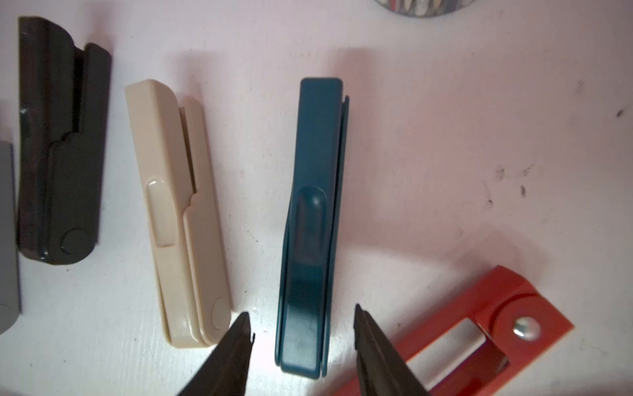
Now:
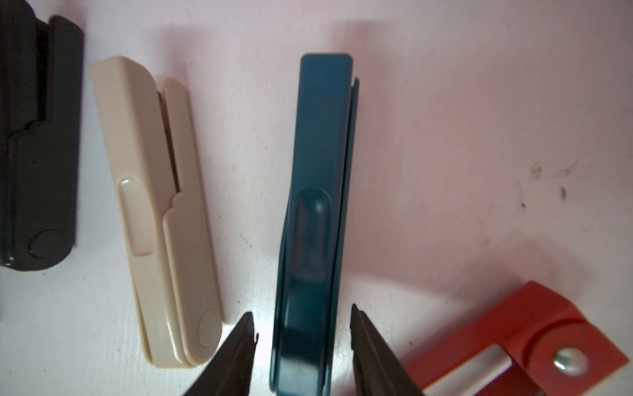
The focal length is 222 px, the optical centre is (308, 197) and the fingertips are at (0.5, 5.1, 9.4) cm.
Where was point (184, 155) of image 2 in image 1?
[200, 161]
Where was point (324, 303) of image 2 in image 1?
[322, 285]
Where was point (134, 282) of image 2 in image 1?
[157, 270]
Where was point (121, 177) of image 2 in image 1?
[149, 179]
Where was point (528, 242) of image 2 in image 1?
[496, 233]
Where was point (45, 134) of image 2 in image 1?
[78, 144]
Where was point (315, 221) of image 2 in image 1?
[313, 213]
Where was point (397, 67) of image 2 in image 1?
[381, 86]
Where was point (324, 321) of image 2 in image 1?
[322, 301]
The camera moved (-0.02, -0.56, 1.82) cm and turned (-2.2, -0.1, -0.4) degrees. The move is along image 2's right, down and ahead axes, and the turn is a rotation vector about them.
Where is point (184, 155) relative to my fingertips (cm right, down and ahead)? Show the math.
Match in image 1: (200, 161)
Lens distortion: small
With the camera's turn undone = (200, 161) rotated by (2.2, 0.1, 0.4) degrees = (200, 151)
Disparity in x = 200 − 184 = 16 px
Pixels from centre = 200 − 308 = -108 px
Depth = (focal length × move right − pixels from centre × move ahead) ÷ disparity = (222 × (-0.02) − (-108) × 1.82) ÷ 16 = (-4.44 − (-196.56)) ÷ 16 = 192.12 ÷ 16 = 12.0 cm
Right of the camera ≈ -6.7 cm
Down from the camera ≈ -2.1 cm
From the fingertips = (right, down, depth) − fingertips = (-6.7, -2.1, 12.0) − (0.5, 5.1, 9.4) = (-7.2, -7.2, 2.6) cm
Between the fingers? no
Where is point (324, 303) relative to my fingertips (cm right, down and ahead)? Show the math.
Match in image 1: (322, 285)
Lens distortion: small
With the camera's turn undone = (322, 285) rotated by (2.2, 0.1, 0.4) degrees = (322, 275)
Disparity in y = 275 − 303 = -28 px
Pixels from centre = 275 − 197 = 78 px
Depth = (focal length × move down − pixels from centre × move ahead) ÷ disparity = (222 × (-0.56) − 78 × 1.82) ÷ (-28) = (-124.32 − 141.96) ÷ (-28) = -266.28 ÷ (-28) = 9.5 cm
Right of the camera ≈ 0.7 cm
Down from the camera ≈ 4.2 cm
From the fingertips = (right, down, depth) − fingertips = (0.7, 4.2, 9.5) − (0.5, 5.1, 9.4) = (0.2, -0.9, 0.1) cm
Between the fingers? yes
